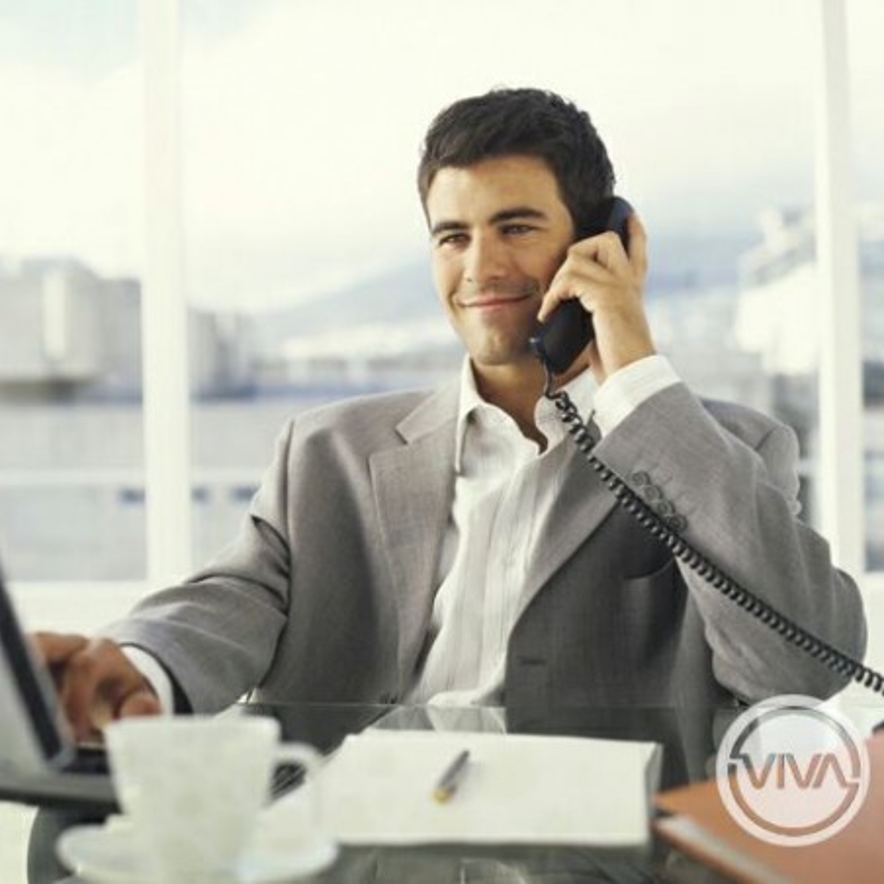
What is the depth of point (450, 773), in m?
1.060
